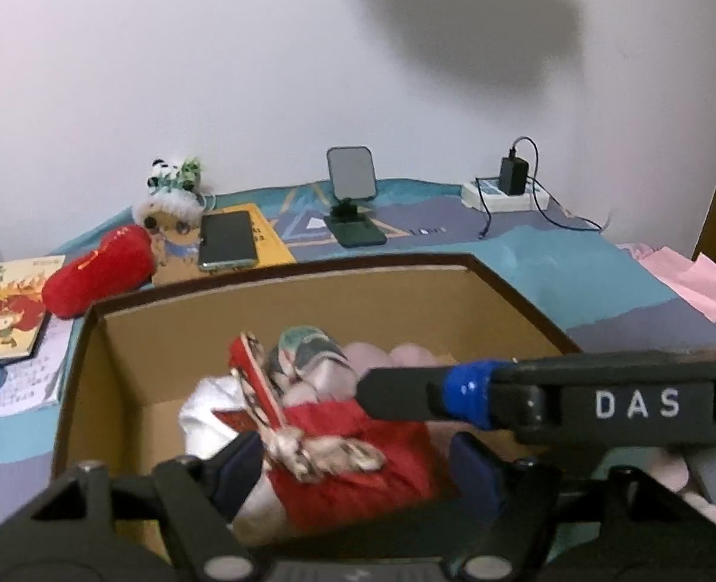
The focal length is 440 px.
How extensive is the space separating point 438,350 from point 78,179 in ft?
1.884

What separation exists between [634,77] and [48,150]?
3.917ft

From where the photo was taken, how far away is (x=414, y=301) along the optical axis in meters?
0.382

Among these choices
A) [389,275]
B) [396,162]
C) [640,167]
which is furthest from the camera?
[640,167]

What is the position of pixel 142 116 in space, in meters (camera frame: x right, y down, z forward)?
(-0.314, -0.263, 0.562)

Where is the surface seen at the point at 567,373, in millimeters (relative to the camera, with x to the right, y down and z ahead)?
(50, 19, 97)

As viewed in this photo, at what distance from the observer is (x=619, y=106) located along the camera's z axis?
851 mm

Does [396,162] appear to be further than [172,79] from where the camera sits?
Yes

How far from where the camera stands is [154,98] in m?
0.555

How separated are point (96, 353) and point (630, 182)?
3.958 ft

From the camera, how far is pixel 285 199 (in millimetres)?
718

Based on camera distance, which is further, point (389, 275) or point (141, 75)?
point (141, 75)

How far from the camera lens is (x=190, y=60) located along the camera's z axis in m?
0.547

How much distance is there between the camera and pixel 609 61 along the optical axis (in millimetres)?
777

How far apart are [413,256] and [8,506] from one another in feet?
1.323

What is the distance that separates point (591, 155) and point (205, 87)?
829 mm

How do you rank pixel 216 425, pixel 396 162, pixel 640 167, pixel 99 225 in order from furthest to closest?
pixel 640 167
pixel 396 162
pixel 99 225
pixel 216 425

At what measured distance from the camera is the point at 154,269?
1.677 feet

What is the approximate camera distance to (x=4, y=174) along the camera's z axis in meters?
0.499

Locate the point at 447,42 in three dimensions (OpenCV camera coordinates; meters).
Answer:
(0.151, -0.429, 0.664)

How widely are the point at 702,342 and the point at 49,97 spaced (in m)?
0.980

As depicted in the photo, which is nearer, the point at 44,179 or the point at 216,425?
the point at 216,425

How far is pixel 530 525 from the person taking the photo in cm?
6.7
